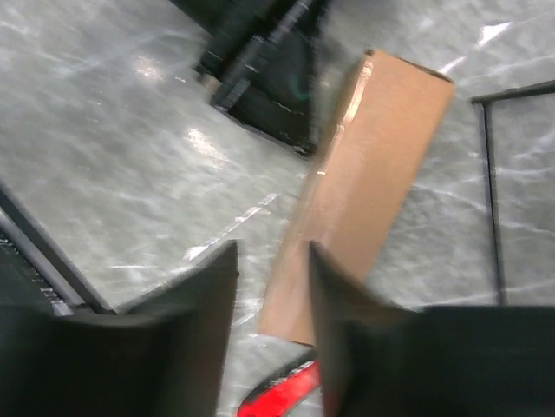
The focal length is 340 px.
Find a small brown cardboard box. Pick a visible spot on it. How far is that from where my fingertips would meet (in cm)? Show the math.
Where the fingertips would meet: at (271, 249), depth ≈ 14.9 cm
Small brown cardboard box: at (394, 100), depth ≈ 17.6 cm
Forward = object depth − fingertip depth = 17.6 − 14.9 = 2.7 cm
Right of the fingertips ≈ 6.2 cm
Down from the fingertips ≈ -7.3 cm
Total distance = √(forward² + right² + down²) = √(2.7² + 6.2² + (-7.3)²) = 10.0 cm
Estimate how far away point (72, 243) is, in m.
0.334
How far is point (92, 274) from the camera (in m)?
0.339
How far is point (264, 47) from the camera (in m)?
0.178
